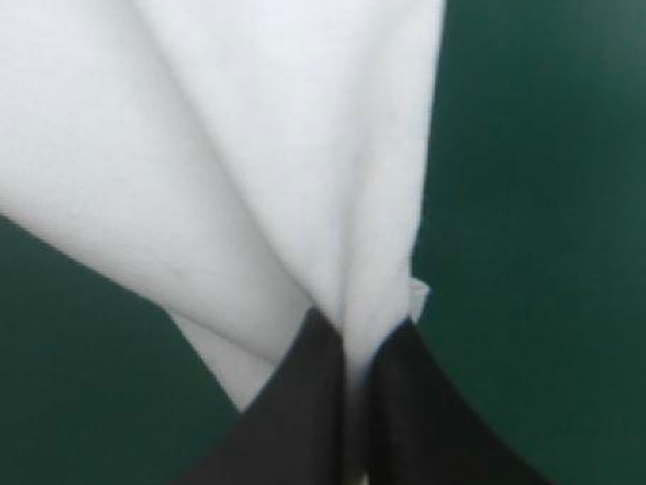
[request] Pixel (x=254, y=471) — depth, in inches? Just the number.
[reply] 2.9
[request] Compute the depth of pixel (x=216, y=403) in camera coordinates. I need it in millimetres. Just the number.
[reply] 206
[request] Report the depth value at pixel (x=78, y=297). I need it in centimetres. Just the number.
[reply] 20.1
